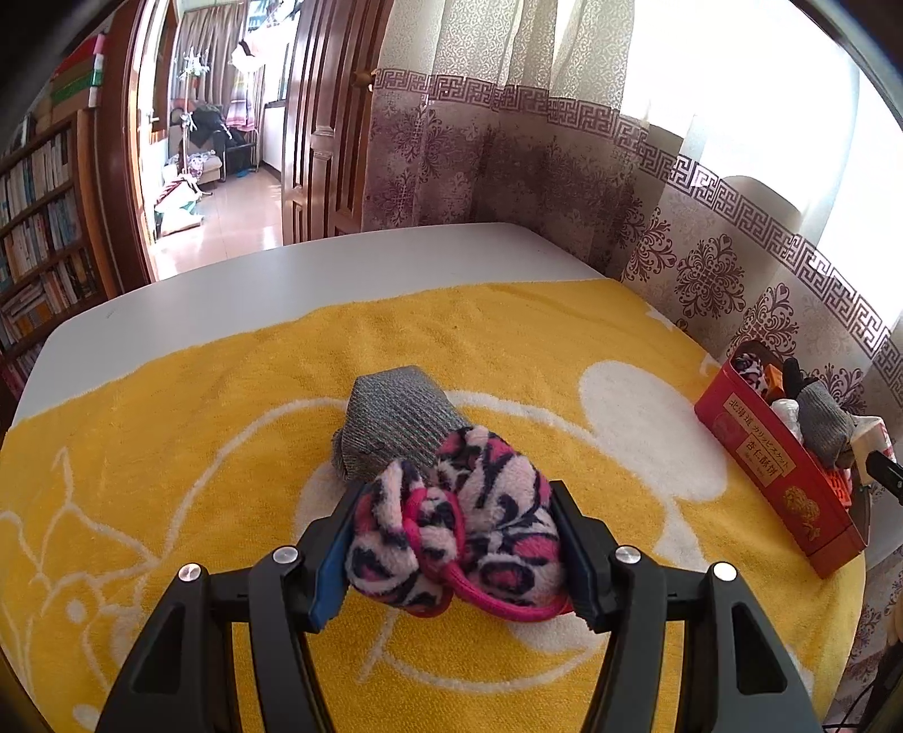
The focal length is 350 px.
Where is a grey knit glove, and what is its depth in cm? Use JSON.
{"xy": [399, 413], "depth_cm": 15.3}
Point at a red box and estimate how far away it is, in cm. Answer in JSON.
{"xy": [732, 400], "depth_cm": 23.2}
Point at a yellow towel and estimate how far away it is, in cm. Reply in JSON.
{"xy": [198, 456], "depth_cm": 16.2}
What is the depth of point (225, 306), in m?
0.271
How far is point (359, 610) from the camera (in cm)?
13.1
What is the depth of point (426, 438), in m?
0.149
